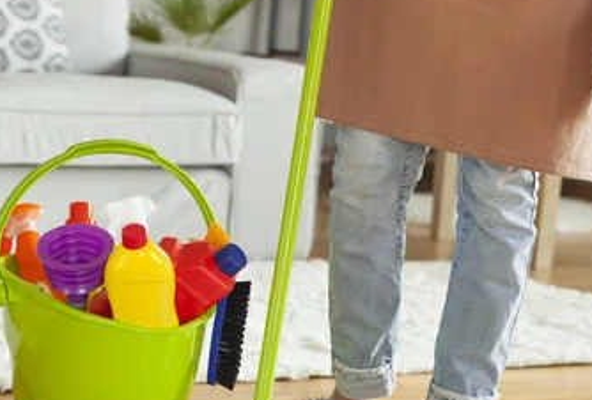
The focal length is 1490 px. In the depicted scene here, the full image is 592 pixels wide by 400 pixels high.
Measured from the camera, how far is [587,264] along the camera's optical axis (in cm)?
378

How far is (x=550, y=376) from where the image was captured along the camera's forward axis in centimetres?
252

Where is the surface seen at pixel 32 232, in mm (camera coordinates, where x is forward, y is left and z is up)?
(1844, 325, -41)

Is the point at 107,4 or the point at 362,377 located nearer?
the point at 362,377

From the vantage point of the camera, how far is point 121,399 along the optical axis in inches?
66.5

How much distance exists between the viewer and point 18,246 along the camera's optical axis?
71.9 inches

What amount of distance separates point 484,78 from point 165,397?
54cm

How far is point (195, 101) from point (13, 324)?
61.9 inches

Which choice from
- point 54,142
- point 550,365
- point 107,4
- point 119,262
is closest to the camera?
point 119,262

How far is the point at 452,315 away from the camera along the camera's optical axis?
1.86 meters

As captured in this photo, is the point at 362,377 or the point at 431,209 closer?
the point at 362,377

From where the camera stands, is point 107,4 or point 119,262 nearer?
point 119,262

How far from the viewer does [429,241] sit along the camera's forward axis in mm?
3916

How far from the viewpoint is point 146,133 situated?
3.22 meters

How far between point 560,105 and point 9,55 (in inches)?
75.9

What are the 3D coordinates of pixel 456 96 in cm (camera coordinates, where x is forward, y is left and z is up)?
(179, -19, 12)

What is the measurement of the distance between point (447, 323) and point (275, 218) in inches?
60.6

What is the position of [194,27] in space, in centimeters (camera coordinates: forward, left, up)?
(456, 31, 53)

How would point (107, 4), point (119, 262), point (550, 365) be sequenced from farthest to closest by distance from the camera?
point (107, 4) → point (550, 365) → point (119, 262)

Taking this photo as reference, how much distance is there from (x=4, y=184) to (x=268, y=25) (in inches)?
85.2

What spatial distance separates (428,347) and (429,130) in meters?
0.88

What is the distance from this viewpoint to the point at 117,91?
10.6 feet

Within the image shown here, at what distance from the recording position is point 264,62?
3466 mm
